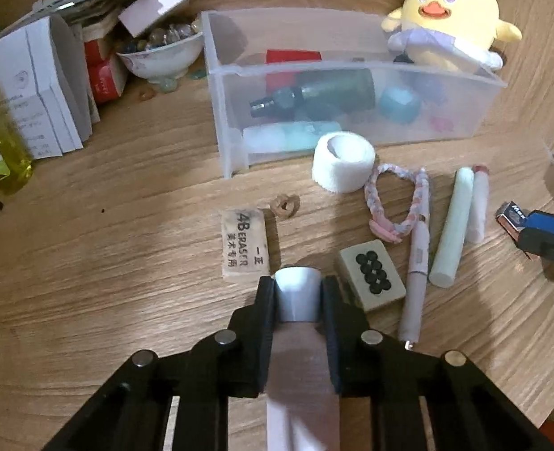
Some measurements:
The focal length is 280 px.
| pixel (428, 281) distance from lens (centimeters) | 14.0 |
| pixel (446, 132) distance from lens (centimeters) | 20.8 |
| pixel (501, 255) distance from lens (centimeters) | 14.8 |
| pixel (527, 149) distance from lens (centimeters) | 23.0 |
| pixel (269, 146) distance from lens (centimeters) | 17.5 |
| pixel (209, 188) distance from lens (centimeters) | 17.7 |
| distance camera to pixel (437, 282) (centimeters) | 13.5 |
